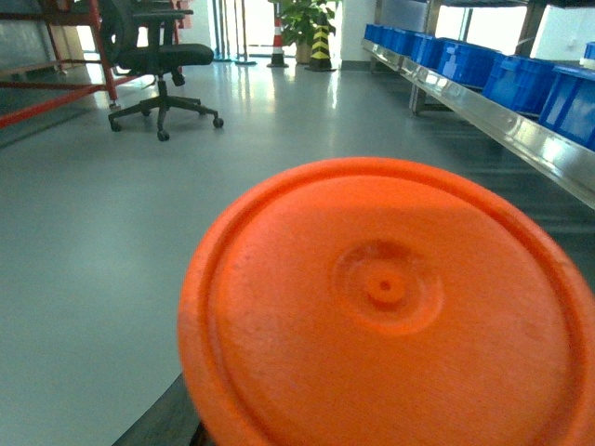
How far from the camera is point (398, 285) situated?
7.5 centimetres

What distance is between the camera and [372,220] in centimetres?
8.1

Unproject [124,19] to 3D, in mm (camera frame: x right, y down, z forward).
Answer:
(-888, -1053, 1857)

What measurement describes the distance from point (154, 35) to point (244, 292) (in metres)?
2.176

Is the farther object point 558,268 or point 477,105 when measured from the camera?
point 477,105

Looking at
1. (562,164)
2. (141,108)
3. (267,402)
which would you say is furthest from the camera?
(141,108)

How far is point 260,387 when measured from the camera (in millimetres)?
66

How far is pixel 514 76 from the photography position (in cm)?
127.1

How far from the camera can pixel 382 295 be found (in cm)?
7.4

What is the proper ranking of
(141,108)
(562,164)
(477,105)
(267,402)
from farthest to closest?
(141,108), (477,105), (562,164), (267,402)

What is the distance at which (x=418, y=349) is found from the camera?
0.231 ft

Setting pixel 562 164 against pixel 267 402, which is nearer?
pixel 267 402

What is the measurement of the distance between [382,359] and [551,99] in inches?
49.36

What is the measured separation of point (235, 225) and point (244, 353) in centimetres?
2.5

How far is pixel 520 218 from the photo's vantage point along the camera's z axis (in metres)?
0.075

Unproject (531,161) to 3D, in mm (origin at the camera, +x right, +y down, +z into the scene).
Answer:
(650, -200, 1058)

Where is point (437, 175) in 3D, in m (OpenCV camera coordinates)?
(0.028, -0.012, 0.079)

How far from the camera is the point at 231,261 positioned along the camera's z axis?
0.250 feet

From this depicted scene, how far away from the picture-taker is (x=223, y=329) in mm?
71

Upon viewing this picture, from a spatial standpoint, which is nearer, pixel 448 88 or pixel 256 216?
pixel 256 216

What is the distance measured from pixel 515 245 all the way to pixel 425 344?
0.027 metres

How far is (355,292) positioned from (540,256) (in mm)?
37
